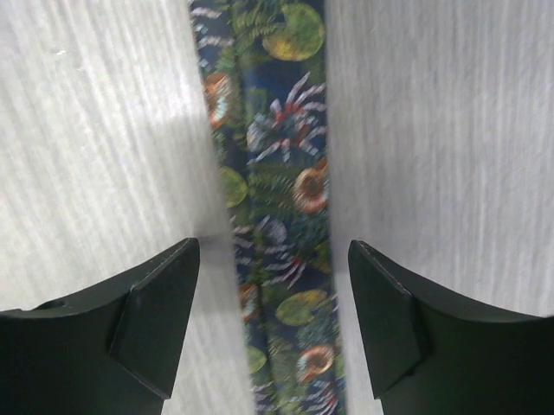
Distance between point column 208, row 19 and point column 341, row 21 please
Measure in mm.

48 mm or so.

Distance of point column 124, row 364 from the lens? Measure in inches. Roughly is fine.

It's roughly 3 in from the lens.

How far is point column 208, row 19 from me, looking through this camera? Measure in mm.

Maybe 121 mm.

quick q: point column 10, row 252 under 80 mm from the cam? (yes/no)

no

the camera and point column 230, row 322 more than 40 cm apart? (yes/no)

no

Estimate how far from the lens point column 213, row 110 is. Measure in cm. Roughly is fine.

I'd estimate 13 cm.

